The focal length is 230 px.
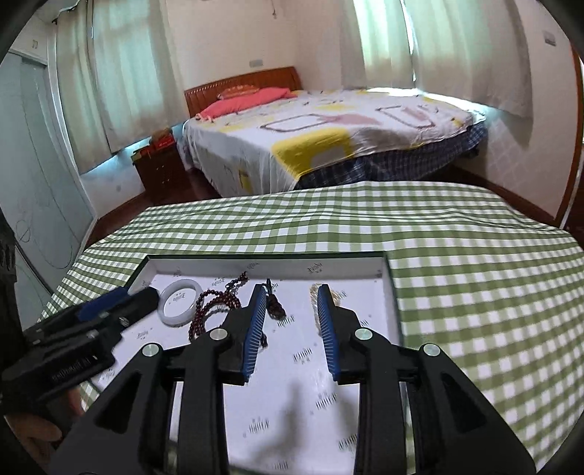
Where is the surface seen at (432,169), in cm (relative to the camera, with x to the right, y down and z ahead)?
(60.7, -29.0, 81.3)

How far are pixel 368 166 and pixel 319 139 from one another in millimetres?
170

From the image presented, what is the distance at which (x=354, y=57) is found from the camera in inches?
55.65

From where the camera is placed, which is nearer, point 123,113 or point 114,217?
point 123,113

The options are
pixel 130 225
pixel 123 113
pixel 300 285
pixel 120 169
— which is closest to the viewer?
pixel 300 285

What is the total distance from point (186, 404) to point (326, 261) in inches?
8.13

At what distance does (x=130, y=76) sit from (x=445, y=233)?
264.2cm

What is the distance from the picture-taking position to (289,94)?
74.36 inches

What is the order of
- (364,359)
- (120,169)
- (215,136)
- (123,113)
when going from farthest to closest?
(120,169) > (123,113) > (215,136) > (364,359)

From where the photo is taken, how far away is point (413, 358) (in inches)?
2.61

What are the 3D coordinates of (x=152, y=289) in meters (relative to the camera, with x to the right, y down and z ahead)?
(-0.098, 0.037, 0.134)

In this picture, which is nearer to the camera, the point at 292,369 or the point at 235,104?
the point at 292,369

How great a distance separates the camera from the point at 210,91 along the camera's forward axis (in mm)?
1924

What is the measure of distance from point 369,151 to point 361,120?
0.13 metres

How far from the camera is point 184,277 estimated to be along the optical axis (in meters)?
0.29

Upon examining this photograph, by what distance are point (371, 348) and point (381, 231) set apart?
242 mm

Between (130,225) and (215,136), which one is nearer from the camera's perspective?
(130,225)

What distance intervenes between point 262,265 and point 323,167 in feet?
1.19

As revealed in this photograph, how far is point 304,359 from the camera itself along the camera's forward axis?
0.18 metres

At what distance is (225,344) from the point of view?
0.239 ft

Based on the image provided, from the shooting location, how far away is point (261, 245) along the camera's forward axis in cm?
32.0

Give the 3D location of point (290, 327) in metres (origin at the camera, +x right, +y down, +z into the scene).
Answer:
(-0.002, 0.088, 0.210)

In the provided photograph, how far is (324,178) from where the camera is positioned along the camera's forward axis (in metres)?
0.55
